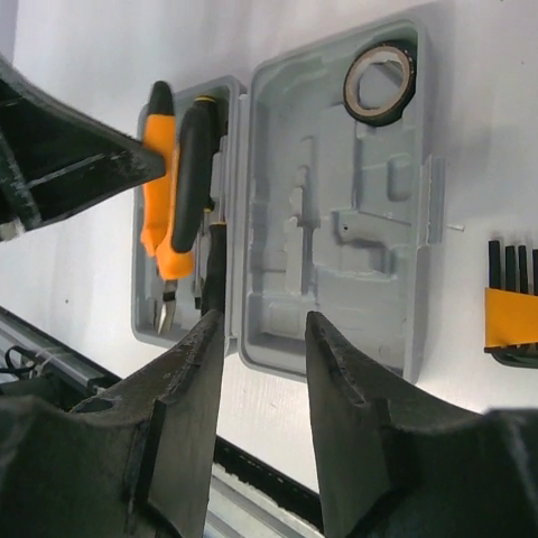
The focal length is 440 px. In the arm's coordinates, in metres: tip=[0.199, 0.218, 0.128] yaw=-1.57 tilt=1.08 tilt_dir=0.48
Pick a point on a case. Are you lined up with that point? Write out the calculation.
Case: at (334, 196)
Going straight down, the gripper lands at: (404, 301)
Gap right in the image ≈ -0.038 m
Gap up in the image ≈ 0.060 m
Image right, in the arm's axes = (cos(yaw), sin(yaw)) = (cos(-1.57), sin(-1.57)) = (0.001, -1.000)
Image up, in the arm's axes = (-sin(yaw), cos(yaw)) = (1.000, 0.001)
Move = gap right × image right + gap up × image up = -0.038 × (0.001, -1.000) + 0.060 × (1.000, 0.001) = (0.060, 0.038) m
Goal = tip + move = (0.199, 0.218) + (0.060, 0.038) = (0.259, 0.256) m
Distance to move = √(0.060² + 0.038²) = 0.071 m
Lined up (within 0.02 m)? 0.071 ≥ 0.02, so no
